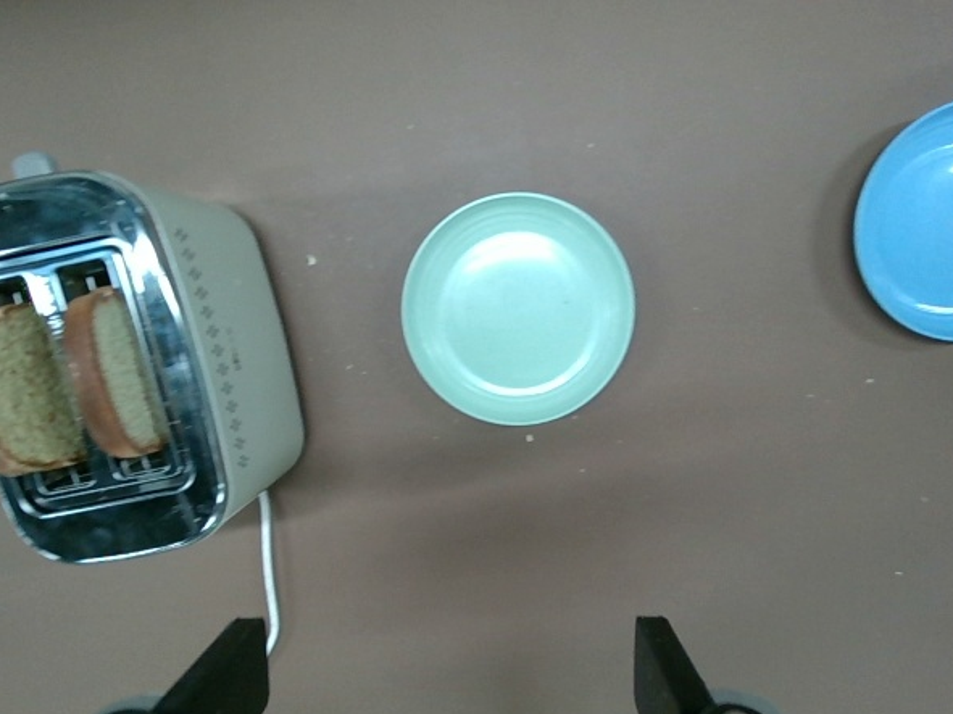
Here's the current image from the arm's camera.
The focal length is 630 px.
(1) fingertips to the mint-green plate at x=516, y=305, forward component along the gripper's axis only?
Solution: It's 40.0 cm.
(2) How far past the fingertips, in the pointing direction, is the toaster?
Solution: 22.6 cm.
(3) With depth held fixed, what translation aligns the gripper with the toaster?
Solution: Move 25.6 cm to the left and 14.0 cm up.
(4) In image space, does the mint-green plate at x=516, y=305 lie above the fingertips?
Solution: Yes.
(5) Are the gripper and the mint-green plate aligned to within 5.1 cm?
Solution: no
